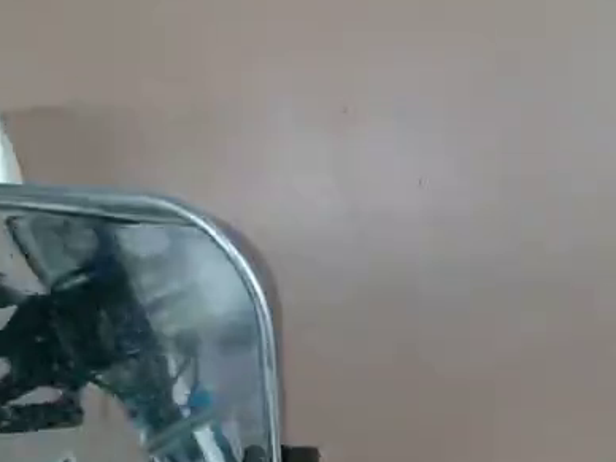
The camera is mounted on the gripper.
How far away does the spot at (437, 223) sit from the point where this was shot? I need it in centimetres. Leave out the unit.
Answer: 60.4
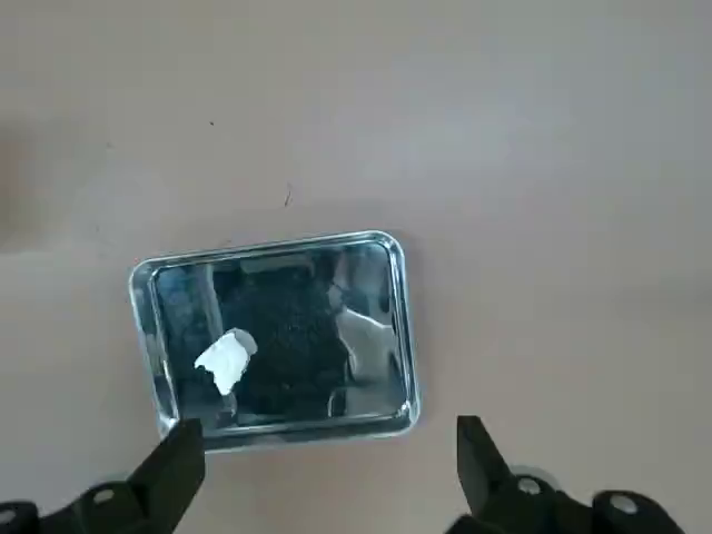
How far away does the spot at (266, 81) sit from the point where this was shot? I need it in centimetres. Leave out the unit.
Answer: 39.0
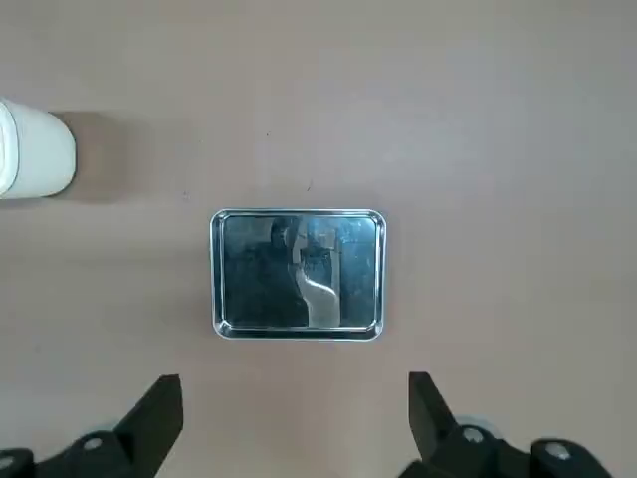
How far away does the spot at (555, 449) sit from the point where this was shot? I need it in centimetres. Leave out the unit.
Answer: 8.9
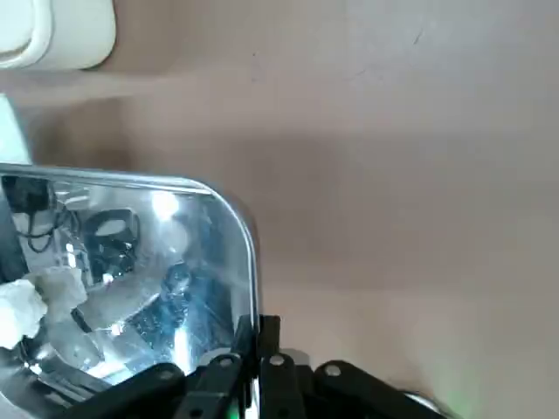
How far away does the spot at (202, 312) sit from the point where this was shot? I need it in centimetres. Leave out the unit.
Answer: 16.0
